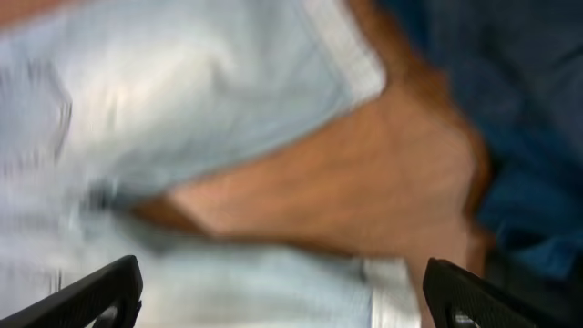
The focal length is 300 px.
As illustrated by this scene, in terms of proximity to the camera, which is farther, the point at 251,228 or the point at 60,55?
the point at 60,55

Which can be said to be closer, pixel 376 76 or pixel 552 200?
pixel 552 200

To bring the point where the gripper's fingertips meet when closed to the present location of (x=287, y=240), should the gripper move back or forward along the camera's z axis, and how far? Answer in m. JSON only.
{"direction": "forward", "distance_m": 0.176}

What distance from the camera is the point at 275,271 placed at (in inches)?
10.64

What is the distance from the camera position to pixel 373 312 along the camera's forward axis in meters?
0.253

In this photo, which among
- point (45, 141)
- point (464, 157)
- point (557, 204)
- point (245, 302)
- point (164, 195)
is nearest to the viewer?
point (557, 204)

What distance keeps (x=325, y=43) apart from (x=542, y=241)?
0.233 meters

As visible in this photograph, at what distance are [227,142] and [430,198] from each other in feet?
0.629

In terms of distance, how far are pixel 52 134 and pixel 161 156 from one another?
0.452 ft

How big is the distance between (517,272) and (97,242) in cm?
38.2

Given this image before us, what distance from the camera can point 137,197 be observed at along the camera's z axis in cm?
30.0

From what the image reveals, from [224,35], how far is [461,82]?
0.725 feet

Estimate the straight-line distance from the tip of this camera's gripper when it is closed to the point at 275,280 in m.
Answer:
0.190

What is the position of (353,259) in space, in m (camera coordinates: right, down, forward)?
(0.057, 0.085, 0.259)

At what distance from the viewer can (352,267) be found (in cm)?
25.9

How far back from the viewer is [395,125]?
10.33 inches

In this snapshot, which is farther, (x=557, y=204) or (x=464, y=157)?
(x=464, y=157)

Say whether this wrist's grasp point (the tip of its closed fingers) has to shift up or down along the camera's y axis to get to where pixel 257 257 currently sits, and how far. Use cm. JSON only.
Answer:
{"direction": "down", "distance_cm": 5.3}

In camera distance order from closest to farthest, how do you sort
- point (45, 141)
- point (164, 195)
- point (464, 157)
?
point (464, 157), point (164, 195), point (45, 141)

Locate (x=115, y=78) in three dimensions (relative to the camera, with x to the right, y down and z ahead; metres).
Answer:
(-0.187, -0.091, 0.316)

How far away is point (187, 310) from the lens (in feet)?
0.924

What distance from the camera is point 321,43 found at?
0.920 ft

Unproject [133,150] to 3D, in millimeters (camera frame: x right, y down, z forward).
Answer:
(-161, -13, 305)

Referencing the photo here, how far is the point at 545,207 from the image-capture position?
20.6 centimetres

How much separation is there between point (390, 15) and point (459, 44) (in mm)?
75

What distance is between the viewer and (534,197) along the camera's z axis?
0.210 metres

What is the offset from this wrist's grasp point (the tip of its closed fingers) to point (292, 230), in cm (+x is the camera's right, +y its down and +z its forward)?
(0.4, 2.7, 17.6)
